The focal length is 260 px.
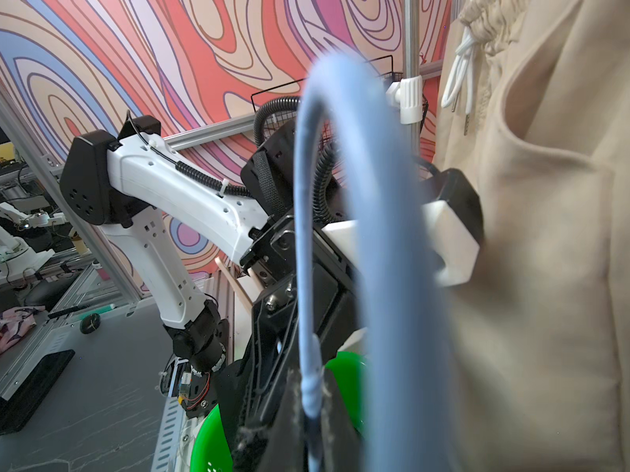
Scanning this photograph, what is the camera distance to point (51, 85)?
52.0 cm

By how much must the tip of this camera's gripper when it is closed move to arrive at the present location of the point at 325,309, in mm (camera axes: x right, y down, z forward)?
(7, -11, 60)

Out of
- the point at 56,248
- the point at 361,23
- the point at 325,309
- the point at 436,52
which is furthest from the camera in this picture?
the point at 56,248

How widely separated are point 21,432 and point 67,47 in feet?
2.300

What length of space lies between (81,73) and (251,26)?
1.167ft

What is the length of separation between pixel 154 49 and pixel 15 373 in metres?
0.776

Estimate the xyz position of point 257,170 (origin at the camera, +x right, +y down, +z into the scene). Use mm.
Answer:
(-51, -54, 233)

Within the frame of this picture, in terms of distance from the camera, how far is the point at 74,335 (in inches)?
27.12

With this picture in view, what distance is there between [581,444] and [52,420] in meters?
0.780

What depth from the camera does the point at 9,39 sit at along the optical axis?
47.7cm

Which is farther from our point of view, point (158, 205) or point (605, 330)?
point (158, 205)

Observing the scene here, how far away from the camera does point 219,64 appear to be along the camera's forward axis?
0.580 metres

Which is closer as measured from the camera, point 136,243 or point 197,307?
point 136,243

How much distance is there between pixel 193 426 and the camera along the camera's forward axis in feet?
1.479

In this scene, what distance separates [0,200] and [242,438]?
3.443ft

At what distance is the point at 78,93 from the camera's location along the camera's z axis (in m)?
0.536

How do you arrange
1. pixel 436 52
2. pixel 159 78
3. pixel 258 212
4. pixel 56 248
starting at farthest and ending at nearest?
pixel 56 248 > pixel 436 52 > pixel 159 78 > pixel 258 212

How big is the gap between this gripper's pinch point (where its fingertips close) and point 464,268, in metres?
0.082

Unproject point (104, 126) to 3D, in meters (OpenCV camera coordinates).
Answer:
(-0.465, -0.226, 0.572)

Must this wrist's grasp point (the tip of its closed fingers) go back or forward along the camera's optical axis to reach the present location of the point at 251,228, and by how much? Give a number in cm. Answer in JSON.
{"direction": "forward", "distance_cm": 17.8}

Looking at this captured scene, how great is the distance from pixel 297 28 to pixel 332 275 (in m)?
0.630

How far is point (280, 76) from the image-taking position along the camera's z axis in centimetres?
62.4

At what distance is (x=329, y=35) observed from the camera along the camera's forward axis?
61.6 centimetres

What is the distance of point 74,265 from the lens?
993 mm

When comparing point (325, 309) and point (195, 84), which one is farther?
point (195, 84)

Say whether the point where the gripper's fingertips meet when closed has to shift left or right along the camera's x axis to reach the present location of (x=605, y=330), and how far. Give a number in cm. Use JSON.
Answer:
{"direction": "right", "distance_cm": 10.6}

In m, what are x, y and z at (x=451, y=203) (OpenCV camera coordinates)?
(0.061, -0.014, 0.120)
